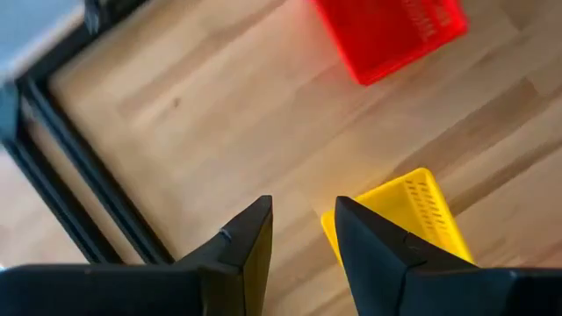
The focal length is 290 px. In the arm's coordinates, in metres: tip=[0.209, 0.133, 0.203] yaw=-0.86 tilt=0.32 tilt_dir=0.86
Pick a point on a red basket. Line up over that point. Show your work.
Red basket: pixel (387, 32)
Going straight down, the gripper lands at: (302, 171)
Error right in the image ≈ 0.094 m
Error up in the image ≈ 0.154 m
Image right, in the arm's axes = (cos(yaw), sin(yaw)) = (cos(-0.86), sin(-0.86)) = (0.652, -0.758)
Image up, in the arm's axes = (-sin(yaw), cos(yaw)) = (0.758, 0.652)
Move = error right × image right + error up × image up = 0.094 × (0.652, -0.758) + 0.154 × (0.758, 0.652) = (0.178, 0.029) m
New position = tip + move = (0.209, 0.133) + (0.178, 0.029) = (0.387, 0.162) m
Distance to move = √(0.178² + 0.029²) = 0.180 m
Already lined up (within 0.02 m)? 0.180 ≥ 0.02, so no
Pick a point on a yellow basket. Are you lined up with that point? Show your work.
Yellow basket: pixel (407, 200)
Going straight down, the gripper lands at: (302, 171)
Error right in the image ≈ 0.120 m
Error up in the image ≈ -0.034 m
Image right, in the arm's axes = (cos(yaw), sin(yaw)) = (cos(-0.86), sin(-0.86)) = (0.652, -0.758)
Image up, in the arm's axes = (-sin(yaw), cos(yaw)) = (0.758, 0.652)
Move = error right × image right + error up × image up = 0.120 × (0.652, -0.758) + (-0.034) × (0.758, 0.652) = (0.052, -0.113) m
New position = tip + move = (0.209, 0.133) + (0.052, -0.113) = (0.261, 0.020) m
Distance to move = √(0.052² + (-0.113)²) = 0.124 m
Lined up (within 0.02 m)? 0.124 ≥ 0.02, so no
